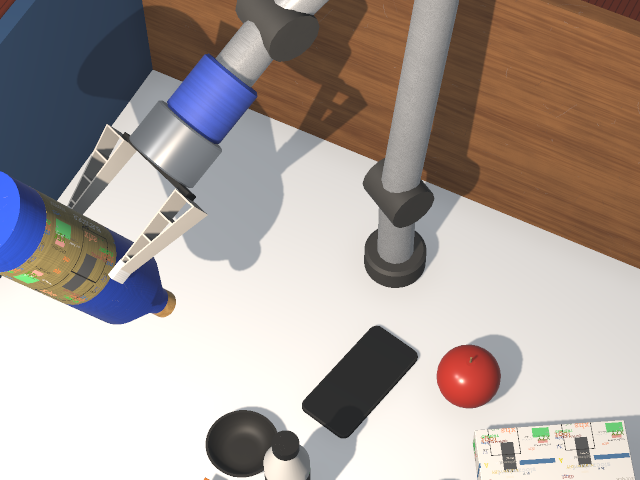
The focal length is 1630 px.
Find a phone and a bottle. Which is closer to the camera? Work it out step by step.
Phone: at (359, 381), depth ≈ 195.1 cm
Bottle: at (286, 458), depth ≈ 174.2 cm
Compare the depths: 174.2 < 195.1
Closer to the camera: bottle
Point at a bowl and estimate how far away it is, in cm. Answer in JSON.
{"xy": [240, 443], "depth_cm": 191.3}
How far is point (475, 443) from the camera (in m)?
1.88
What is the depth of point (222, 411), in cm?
194.1
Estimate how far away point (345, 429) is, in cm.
191.7
